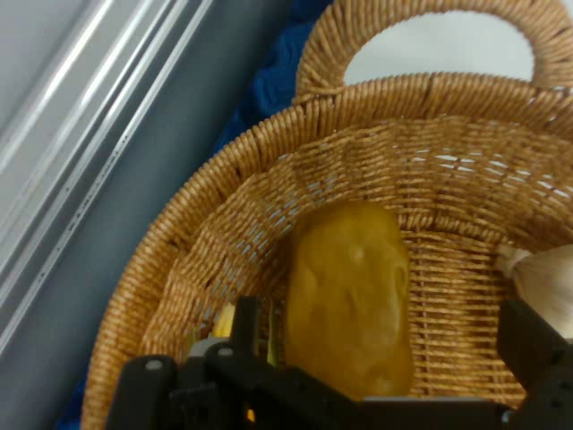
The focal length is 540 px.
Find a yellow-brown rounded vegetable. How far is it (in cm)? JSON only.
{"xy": [346, 338], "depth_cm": 23.8}
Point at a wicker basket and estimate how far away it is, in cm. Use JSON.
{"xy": [466, 154], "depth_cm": 26.4}
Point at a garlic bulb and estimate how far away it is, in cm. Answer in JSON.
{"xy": [542, 275], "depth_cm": 25.6}
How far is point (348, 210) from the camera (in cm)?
26.0
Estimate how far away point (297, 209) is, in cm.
27.3
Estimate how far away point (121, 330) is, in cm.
21.7
